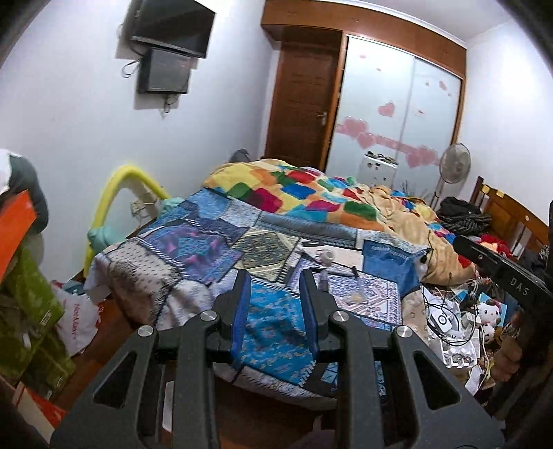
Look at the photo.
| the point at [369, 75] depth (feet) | 5.7 |
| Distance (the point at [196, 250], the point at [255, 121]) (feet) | 8.5 |
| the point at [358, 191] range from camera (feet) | 4.4 |
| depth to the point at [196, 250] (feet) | 1.8 |
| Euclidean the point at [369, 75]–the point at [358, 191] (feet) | 5.1 |
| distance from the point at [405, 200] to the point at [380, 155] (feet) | 2.7 |
